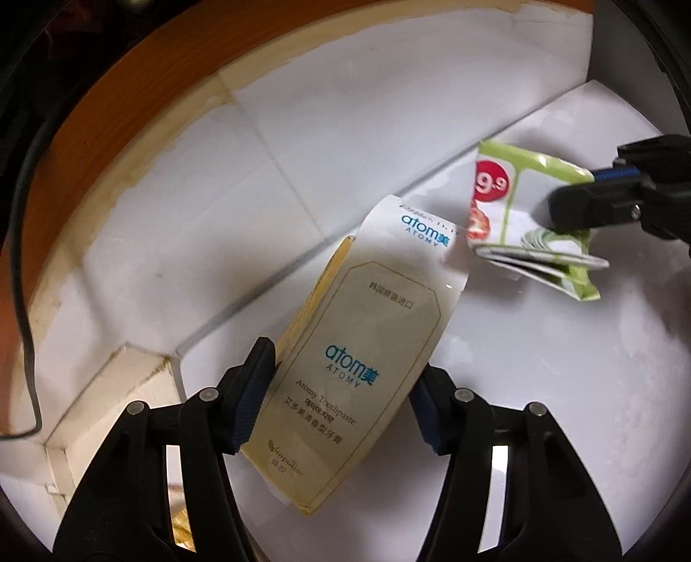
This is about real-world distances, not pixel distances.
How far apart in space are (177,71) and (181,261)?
10.4cm

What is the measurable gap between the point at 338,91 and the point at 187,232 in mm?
105

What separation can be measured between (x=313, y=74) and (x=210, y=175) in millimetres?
66

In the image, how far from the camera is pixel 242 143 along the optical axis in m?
0.104

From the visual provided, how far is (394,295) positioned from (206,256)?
0.110 m

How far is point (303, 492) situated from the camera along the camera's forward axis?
0.085 meters

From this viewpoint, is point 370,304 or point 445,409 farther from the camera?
point 370,304

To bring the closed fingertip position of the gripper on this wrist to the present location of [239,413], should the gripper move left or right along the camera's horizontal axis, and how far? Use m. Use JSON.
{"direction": "left", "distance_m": 0.033}

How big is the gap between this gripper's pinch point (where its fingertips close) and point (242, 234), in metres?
0.079

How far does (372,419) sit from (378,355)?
26 mm

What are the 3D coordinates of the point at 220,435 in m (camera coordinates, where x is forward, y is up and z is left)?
(0.061, -0.049, 0.035)

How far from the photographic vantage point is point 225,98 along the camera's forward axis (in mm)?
85

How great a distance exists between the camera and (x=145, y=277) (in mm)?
127

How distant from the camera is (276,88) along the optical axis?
0.092 m

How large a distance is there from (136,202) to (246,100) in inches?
2.74

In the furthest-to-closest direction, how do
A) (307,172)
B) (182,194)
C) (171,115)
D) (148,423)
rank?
(307,172) → (182,194) → (171,115) → (148,423)

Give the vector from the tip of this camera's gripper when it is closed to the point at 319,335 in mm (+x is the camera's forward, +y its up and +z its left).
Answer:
(-27, 8, 8)

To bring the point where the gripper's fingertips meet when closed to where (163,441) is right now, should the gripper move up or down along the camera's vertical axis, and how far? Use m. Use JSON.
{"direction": "down", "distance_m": 0.021}

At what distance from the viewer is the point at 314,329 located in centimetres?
10.5

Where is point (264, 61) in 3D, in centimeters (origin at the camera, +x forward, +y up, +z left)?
(8.0, 8.5, 3.1)

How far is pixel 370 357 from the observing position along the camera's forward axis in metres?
0.096

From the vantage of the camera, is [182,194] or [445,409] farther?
[182,194]

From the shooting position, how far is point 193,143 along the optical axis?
0.092 meters

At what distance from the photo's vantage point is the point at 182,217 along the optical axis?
115 millimetres

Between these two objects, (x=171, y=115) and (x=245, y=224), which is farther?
(x=245, y=224)

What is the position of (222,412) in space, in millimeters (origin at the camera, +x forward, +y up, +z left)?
(69, -46, 38)

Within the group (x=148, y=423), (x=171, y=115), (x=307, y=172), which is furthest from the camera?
(x=307, y=172)
